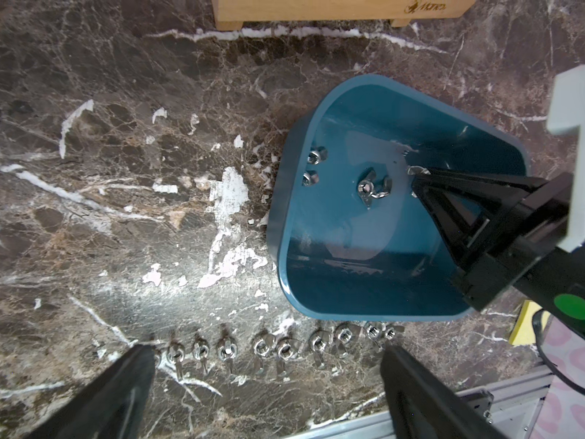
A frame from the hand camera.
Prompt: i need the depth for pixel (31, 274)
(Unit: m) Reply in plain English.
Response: 0.158 m.

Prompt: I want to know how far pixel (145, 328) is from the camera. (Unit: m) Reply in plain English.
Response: Depth: 0.201 m.

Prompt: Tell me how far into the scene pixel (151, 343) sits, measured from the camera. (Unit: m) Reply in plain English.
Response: Approximately 0.206 m.

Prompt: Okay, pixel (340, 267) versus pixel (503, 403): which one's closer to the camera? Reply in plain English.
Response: Pixel (340, 267) is nearer the lens.

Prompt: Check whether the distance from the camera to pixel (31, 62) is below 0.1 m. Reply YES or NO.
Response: NO

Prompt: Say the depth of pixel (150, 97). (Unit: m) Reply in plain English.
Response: Roughly 0.166 m from the viewpoint.

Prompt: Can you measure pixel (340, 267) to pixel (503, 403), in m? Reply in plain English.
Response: Estimated: 0.516 m.

